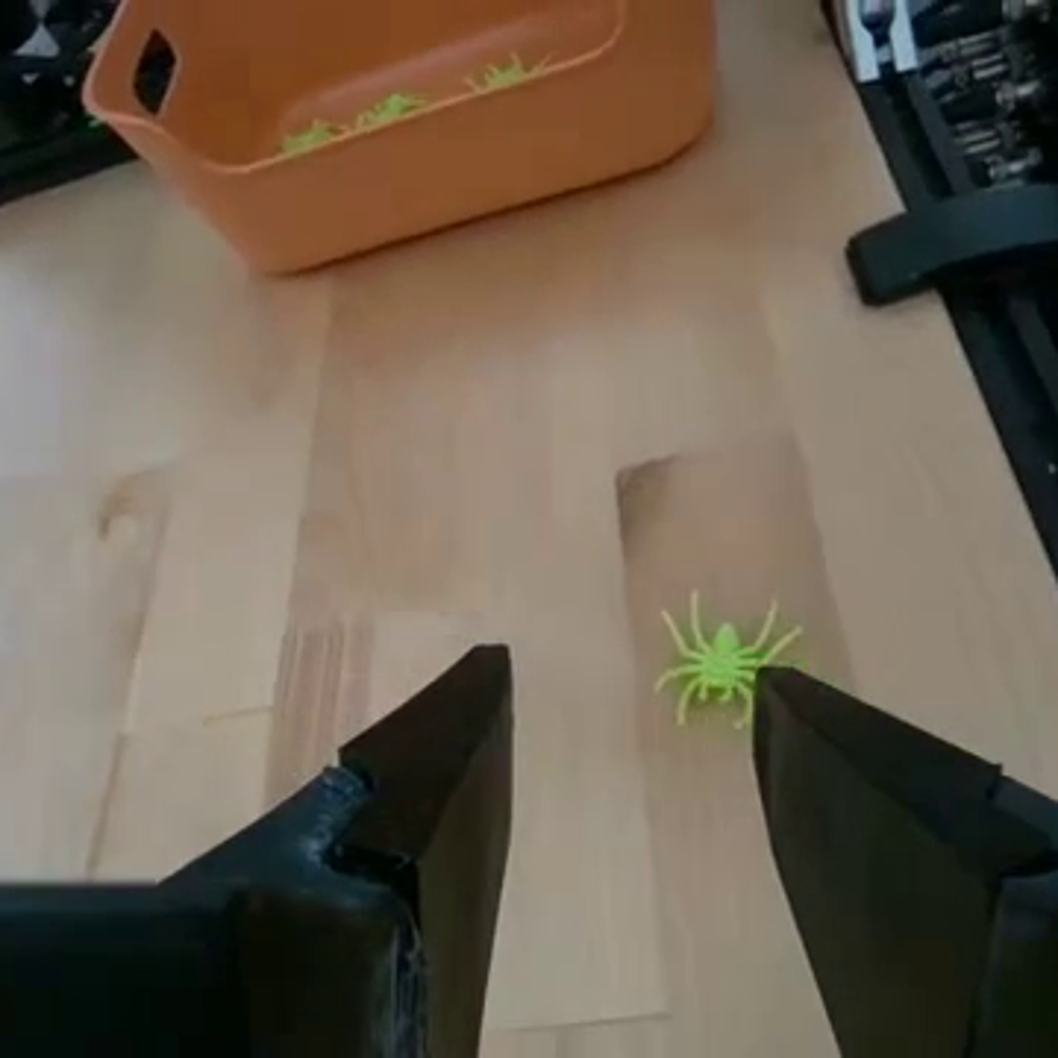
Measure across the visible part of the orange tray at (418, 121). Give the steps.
Actual span ≈ 18.4 cm
Opposite edges: (121, 138), (697, 138)
Apparent span = 697 - 121 = 576 px
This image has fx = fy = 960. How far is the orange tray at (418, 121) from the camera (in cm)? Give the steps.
Distance from the camera = focal length * actual span / apparent span = 960 * 18.4 / 576 = 30.7 cm
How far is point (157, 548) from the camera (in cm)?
29.1
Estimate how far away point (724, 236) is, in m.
0.293
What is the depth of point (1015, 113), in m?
0.454
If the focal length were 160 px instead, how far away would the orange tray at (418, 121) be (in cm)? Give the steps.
Distance from the camera = focal length * actual span / apparent span = 160 * 18.4 / 576 = 5.1 cm
